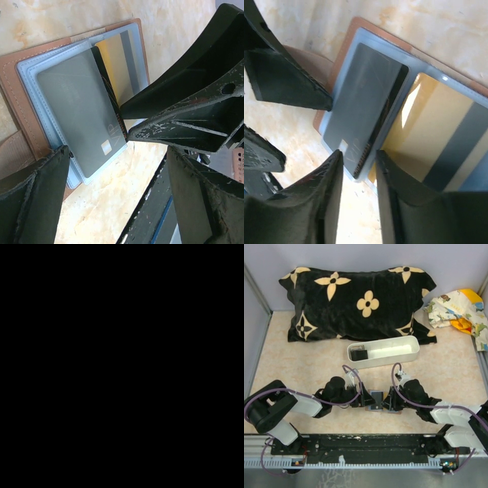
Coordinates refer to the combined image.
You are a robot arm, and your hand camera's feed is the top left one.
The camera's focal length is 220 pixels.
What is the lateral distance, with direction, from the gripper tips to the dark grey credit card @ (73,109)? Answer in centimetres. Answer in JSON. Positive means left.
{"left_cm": 3.0}
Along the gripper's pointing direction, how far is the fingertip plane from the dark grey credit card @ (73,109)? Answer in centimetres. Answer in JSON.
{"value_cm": 2.4}
